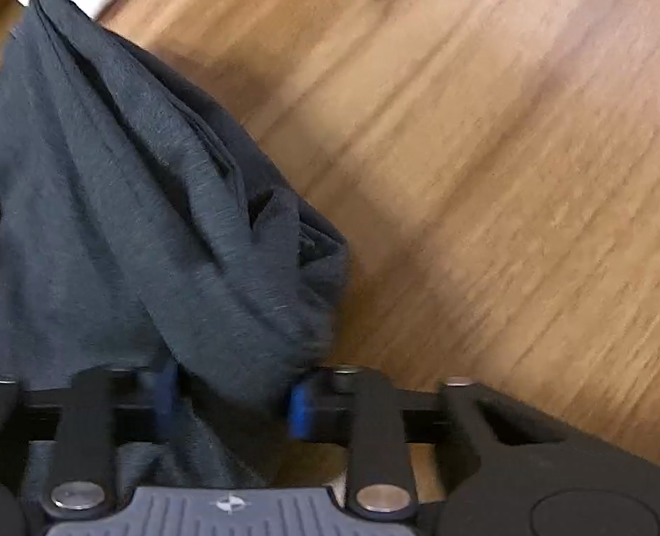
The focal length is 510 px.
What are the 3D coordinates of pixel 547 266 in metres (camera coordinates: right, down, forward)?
(0.073, 0.001, 0.165)

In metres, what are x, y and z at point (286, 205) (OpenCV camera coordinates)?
(-0.012, -0.018, 0.147)

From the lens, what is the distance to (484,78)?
19.1 cm

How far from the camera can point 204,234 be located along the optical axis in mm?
137

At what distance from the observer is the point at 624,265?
0.508 feet

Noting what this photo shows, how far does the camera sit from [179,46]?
0.266 meters

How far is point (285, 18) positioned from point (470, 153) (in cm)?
12.4

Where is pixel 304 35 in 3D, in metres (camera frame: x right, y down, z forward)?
(-0.009, -0.110, 0.233)

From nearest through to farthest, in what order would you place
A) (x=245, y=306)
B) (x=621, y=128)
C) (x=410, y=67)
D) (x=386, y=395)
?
1. (x=386, y=395)
2. (x=245, y=306)
3. (x=621, y=128)
4. (x=410, y=67)

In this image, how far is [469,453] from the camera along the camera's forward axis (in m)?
0.075

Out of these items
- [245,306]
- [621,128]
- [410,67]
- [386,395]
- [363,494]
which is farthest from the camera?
[410,67]

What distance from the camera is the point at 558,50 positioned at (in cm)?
18.2

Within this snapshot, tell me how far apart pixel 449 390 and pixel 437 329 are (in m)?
0.082

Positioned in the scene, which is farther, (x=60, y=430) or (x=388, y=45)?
(x=388, y=45)

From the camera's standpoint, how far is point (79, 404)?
0.258 ft

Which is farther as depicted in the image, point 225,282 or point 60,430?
point 225,282

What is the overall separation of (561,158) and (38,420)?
17.6 centimetres

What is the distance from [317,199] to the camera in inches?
8.08

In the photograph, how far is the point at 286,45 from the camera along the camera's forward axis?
0.236 m

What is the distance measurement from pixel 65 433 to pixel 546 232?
15.5 centimetres

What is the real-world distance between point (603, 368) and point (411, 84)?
131 millimetres

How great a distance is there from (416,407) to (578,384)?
90mm

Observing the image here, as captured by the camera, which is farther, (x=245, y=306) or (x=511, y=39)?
(x=511, y=39)
